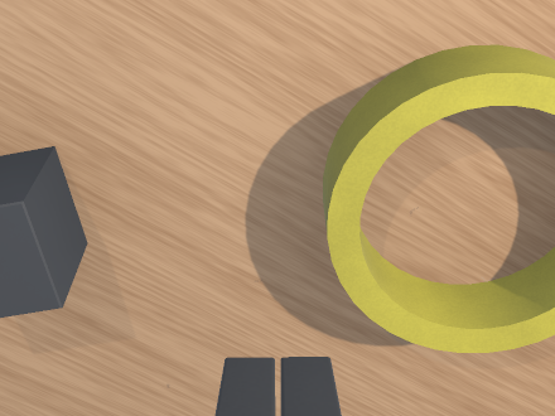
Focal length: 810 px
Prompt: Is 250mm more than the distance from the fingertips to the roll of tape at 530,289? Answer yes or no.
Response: yes

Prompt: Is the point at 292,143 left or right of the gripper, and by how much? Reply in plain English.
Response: The off-center distance of the point at 292,143 from the gripper centerline is 5mm right.

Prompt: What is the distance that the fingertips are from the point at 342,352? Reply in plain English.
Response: Right now, the point at 342,352 is 146mm from the gripper tips.

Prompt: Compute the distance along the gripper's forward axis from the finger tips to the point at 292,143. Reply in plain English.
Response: Only counting the approach direction, the point at 292,143 is forward of the fingertip plane by 117mm.

